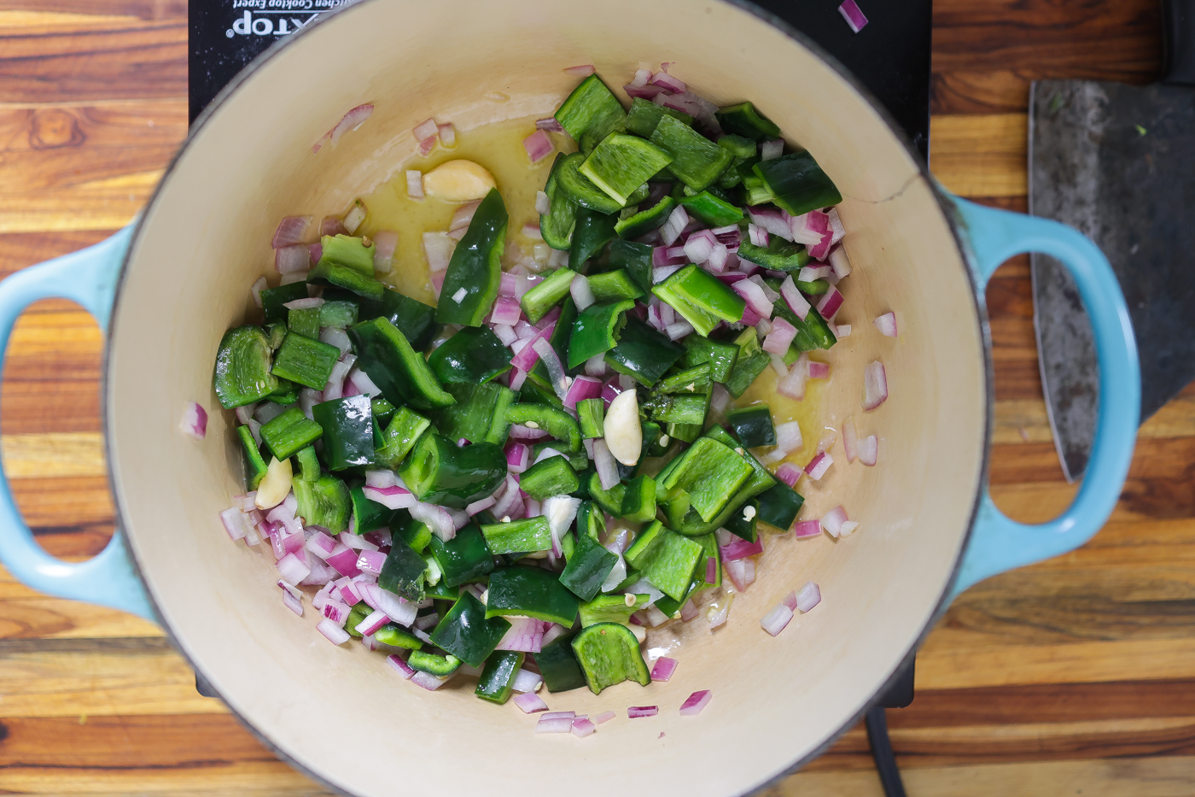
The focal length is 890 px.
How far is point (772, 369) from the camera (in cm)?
36.1
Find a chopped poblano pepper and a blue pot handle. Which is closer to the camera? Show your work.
Chopped poblano pepper: at (475, 266), depth ≈ 34.0 cm
Blue pot handle: at (1115, 391), depth ≈ 26.8 cm
Depths: 26.8 < 34.0
Closer: blue pot handle
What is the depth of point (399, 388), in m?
0.345
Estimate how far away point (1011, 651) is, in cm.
39.2
